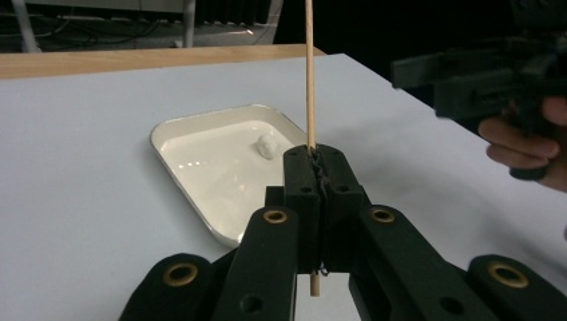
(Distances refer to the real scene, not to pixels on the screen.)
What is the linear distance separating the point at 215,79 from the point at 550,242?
1.460 feet

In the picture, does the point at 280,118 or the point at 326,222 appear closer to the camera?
the point at 326,222

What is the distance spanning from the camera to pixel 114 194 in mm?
221

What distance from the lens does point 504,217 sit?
1.098ft

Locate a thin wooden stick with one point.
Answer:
(309, 74)

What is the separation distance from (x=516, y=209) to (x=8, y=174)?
0.510 m

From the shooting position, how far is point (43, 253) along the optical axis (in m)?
0.177

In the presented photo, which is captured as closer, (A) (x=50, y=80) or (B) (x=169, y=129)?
(B) (x=169, y=129)

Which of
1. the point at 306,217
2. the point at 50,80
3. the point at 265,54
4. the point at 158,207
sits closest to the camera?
the point at 306,217

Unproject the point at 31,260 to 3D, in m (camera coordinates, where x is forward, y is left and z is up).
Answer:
(0.173, 0.151, -0.059)

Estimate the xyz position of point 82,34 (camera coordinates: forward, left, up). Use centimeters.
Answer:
(159.8, 111.8, 70.4)

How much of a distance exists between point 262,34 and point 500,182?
2295mm

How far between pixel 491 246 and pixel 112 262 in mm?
337

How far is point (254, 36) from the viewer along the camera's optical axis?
7.501ft

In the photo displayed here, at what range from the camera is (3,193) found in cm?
19.8

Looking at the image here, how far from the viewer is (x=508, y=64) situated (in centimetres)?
21.4

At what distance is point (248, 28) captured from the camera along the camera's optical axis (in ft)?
7.836

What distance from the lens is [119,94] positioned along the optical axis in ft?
1.032
